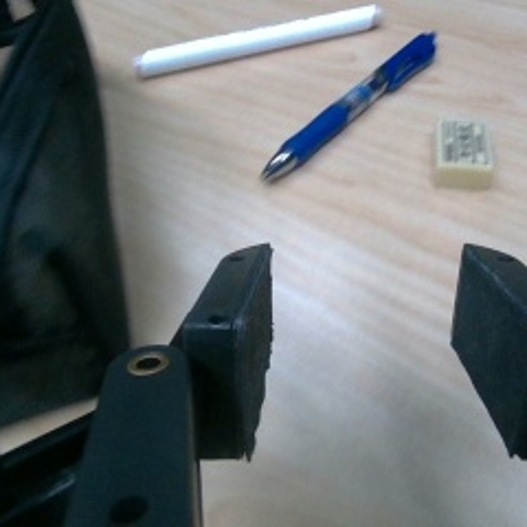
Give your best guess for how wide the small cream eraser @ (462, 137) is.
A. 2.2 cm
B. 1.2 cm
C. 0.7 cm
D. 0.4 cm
A
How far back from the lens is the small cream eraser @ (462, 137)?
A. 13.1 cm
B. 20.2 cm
B
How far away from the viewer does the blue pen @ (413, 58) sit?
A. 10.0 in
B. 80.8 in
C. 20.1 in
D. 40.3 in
A
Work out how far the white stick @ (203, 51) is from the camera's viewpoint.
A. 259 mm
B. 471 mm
A
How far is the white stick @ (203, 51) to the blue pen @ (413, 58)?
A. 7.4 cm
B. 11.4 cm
B
